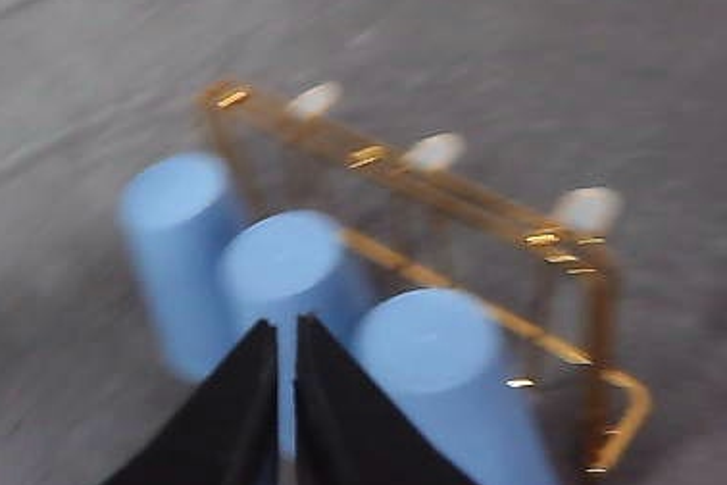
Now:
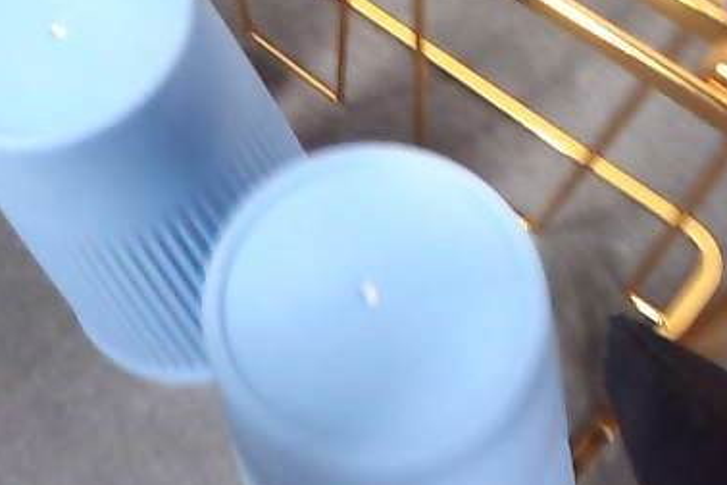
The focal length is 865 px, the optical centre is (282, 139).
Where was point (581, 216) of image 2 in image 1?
[562, 380]
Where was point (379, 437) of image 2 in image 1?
[431, 385]
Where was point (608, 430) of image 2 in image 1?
out of view
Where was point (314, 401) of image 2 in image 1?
[404, 377]
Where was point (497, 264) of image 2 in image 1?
[473, 324]
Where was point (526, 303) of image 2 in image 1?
[485, 336]
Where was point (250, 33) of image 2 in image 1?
hidden
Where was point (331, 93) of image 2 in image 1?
hidden
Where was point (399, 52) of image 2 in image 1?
hidden
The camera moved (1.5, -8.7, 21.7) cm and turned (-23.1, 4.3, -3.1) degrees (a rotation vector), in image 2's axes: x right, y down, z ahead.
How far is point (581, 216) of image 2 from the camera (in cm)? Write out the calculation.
Same point in image 1: (562, 380)
Lens distortion: small
Corrected for the turn = (562, 380) rotated by (23.1, -4.3, 3.1) degrees = (480, 36)
Parallax in y = 36 - 216 = -180 px
Pixels from centre = 36 - 139 = -103 px
Depth = (focal length × move down - pixels from centre × move ahead) / parallax = (865 × (-8.7) - (-103) × 21.7) / (-180) = (-7525.5 - (-2235.1)) / (-180) = -5290.4 / (-180) = 29.4 cm
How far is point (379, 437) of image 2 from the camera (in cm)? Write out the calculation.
Same point in image 1: (431, 385)
Lens distortion: small
Corrected for the turn = (431, 385) rotated by (23.1, -4.3, 3.1) degrees = (357, 34)
Parallax in y = 34 - 437 = -403 px
Pixels from centre = 34 - 139 = -105 px
Depth = (focal length × move down - pixels from centre × move ahead) / parallax = (865 × (-8.7) - (-105) × 21.7) / (-403) = (-7525.5 - (-2278.5)) / (-403) = -5247 / (-403) = 13.0 cm
